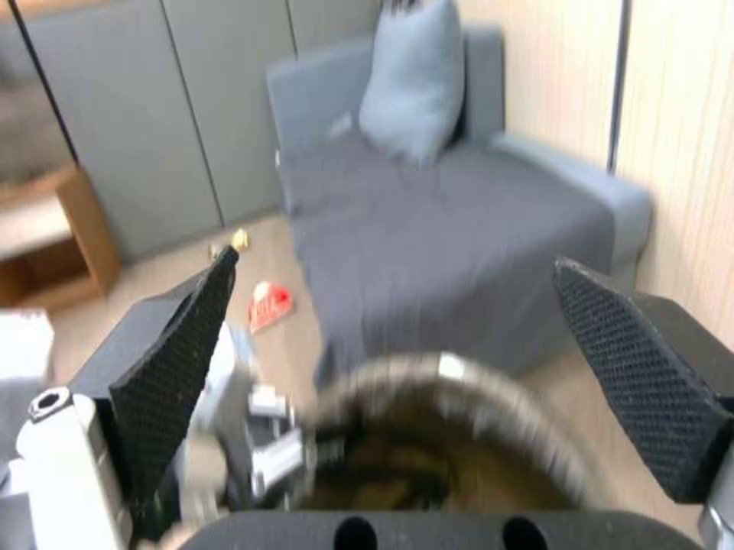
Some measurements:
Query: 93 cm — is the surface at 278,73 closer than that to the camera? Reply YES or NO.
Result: NO
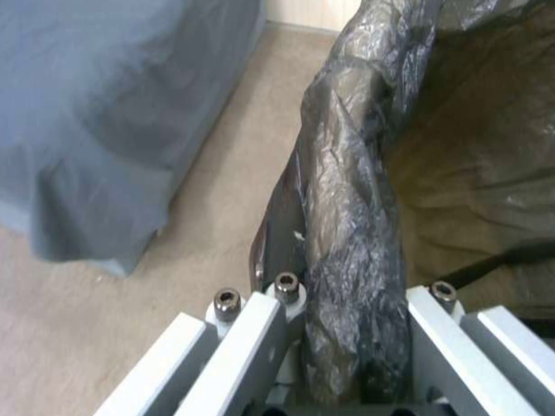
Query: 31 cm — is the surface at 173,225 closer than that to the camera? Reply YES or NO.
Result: NO
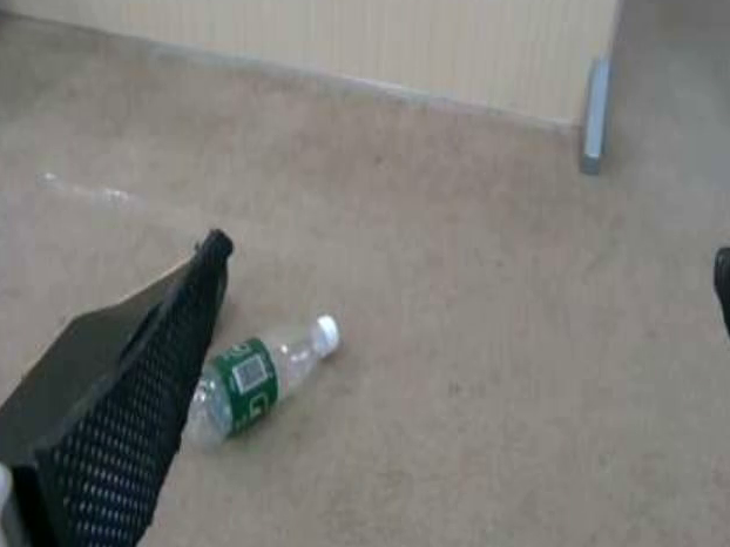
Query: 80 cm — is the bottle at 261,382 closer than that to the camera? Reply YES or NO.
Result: YES
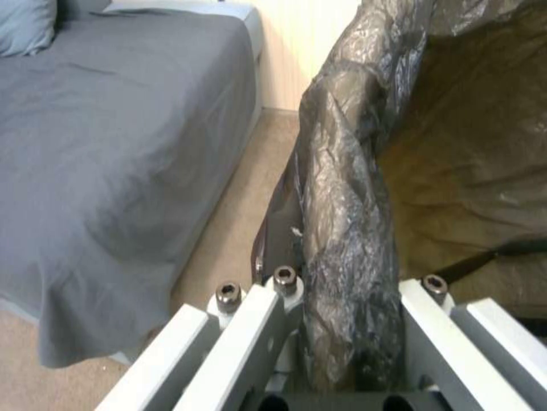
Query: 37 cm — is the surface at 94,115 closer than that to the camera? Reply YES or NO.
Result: NO
